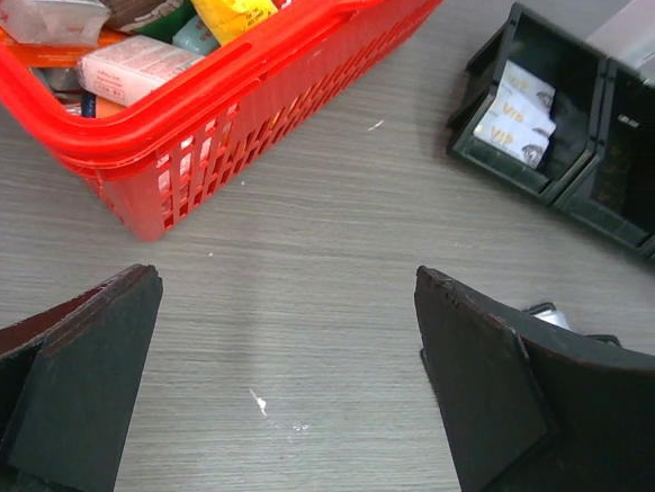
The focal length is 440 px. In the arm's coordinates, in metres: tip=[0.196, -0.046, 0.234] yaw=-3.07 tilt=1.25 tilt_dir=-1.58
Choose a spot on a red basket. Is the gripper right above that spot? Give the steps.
Red basket: at (155, 159)
Going straight down, the gripper lands at: (224, 343)
Gap right in the image ≈ -0.046 m
Gap up in the image ≈ 0.040 m
Image right, in the arm's axes = (cos(yaw), sin(yaw)) = (cos(-3.07), sin(-3.07)) = (-0.997, -0.072)
Image up, in the arm's axes = (-sin(yaw), cos(yaw)) = (0.072, -0.997)
Move = gap right × image right + gap up × image up = -0.046 × (-0.997, -0.072) + 0.040 × (0.072, -0.997) = (0.049, -0.037) m
New position = tip + move = (0.196, -0.046) + (0.049, -0.037) = (0.245, -0.083) m
Distance to move = √(0.049² + (-0.037)²) = 0.061 m
Lined up (within 0.02 m)? 0.061 ≥ 0.02, so no
